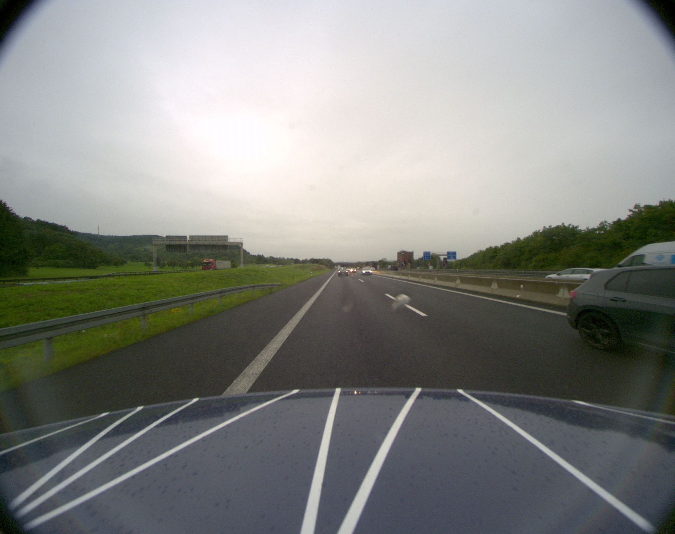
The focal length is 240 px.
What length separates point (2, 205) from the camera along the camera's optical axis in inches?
2262

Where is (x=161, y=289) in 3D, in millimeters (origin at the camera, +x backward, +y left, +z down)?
(-13123, 9824, 1083)

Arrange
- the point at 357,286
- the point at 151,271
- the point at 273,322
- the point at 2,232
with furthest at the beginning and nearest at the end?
the point at 2,232
the point at 151,271
the point at 357,286
the point at 273,322

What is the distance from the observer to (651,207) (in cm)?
4045

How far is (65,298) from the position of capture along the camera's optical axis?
30.1ft

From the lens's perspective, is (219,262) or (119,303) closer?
(119,303)

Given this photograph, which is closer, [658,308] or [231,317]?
[658,308]

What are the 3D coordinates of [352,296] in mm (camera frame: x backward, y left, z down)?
(-13256, -798, 1492)

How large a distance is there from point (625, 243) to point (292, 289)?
60.3m

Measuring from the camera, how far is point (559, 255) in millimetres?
57203

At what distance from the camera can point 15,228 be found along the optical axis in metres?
58.3

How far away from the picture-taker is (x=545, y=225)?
6402 cm

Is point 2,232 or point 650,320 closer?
point 650,320

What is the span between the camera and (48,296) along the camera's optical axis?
9.01m

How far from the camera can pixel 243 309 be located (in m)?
10.2

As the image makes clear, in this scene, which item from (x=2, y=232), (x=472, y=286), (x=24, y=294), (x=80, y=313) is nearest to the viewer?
(x=80, y=313)

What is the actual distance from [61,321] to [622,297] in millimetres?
14155

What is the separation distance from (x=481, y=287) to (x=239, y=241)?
5369 cm

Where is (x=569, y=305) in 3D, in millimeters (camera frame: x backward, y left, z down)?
(-4488, -4362, 675)

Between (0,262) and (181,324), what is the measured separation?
94069 millimetres

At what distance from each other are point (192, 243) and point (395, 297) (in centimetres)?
5689

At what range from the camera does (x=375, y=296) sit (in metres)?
13.0

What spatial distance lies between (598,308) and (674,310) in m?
0.81
